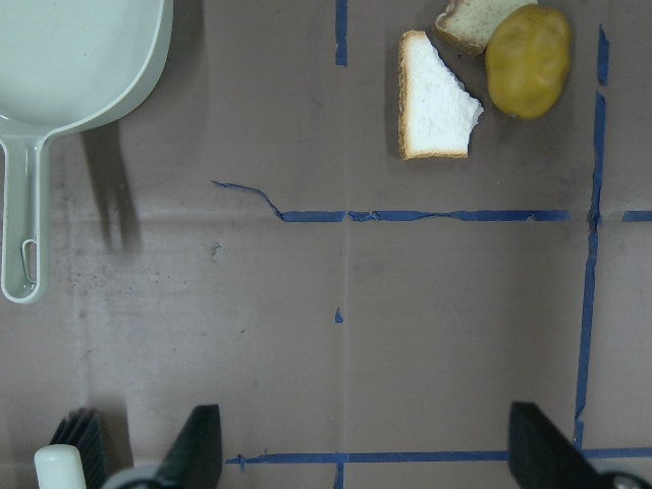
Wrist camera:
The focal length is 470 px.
Q1. Report fingertip-to-dustpan handle seen at (25, 254) range.
[a] 194 millimetres
[b] 322 millimetres
A1. [b]

